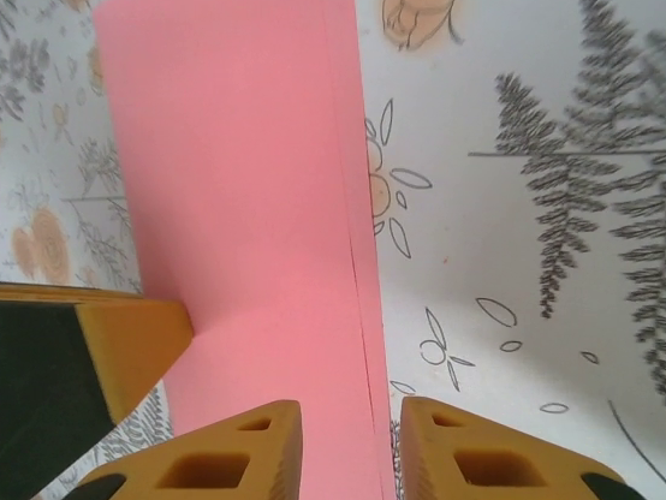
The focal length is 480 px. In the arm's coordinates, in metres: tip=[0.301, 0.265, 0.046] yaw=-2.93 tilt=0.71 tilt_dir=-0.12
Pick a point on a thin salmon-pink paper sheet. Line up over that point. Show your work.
Thin salmon-pink paper sheet: pixel (231, 58)
Where the gripper would land: (432, 363)
Error right in the picture ~ -0.065 m
Error up in the picture ~ 0.076 m
Picture right, in the arm's axes = (cos(yaw), sin(yaw)) = (cos(-2.93), sin(-2.93)) = (-0.978, -0.210)
Picture up, in the arm's axes = (-sin(yaw), cos(yaw)) = (0.210, -0.978)
Move = error right * picture right + error up * picture up = -0.065 * (-0.978, -0.210) + 0.076 * (0.210, -0.978) = (0.080, -0.061) m
Target = tip + move = (0.301, 0.265) + (0.080, -0.061) = (0.381, 0.204) m
Distance to move = sqrt(0.080**2 + (-0.061)**2) = 0.101 m
Lined up already (within 0.02 m)? 0.101 >= 0.02, so no
